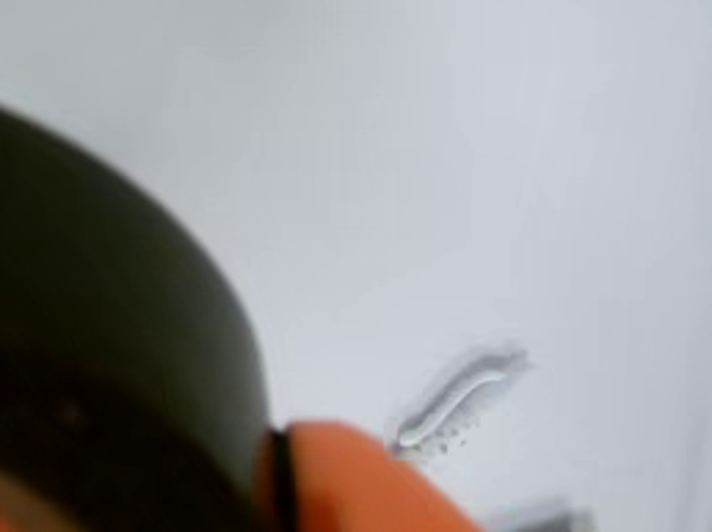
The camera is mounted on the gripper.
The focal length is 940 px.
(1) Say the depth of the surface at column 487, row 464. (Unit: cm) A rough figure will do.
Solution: 30 cm
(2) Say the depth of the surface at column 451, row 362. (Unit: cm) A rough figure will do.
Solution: 29 cm
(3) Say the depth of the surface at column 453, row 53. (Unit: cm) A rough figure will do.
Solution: 28 cm
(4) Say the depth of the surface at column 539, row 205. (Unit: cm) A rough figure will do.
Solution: 31 cm
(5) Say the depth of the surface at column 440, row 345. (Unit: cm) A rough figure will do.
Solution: 28 cm
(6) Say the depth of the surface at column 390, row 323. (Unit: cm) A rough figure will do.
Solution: 27 cm
